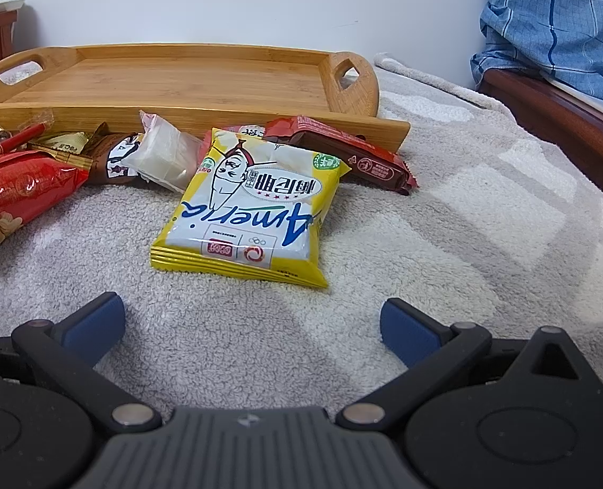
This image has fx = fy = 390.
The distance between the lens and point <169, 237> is 6.3in.
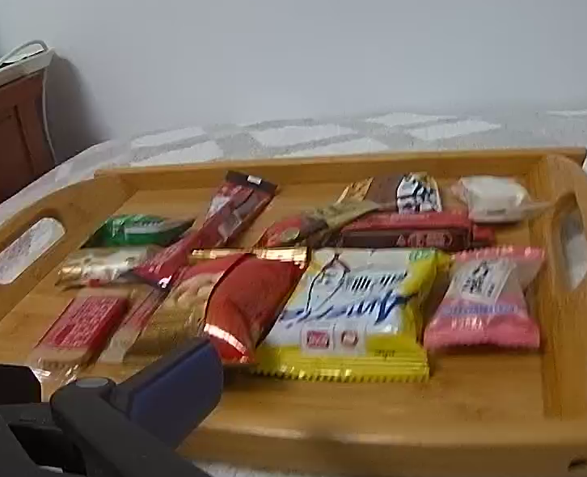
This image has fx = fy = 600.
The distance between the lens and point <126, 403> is 3.9in.
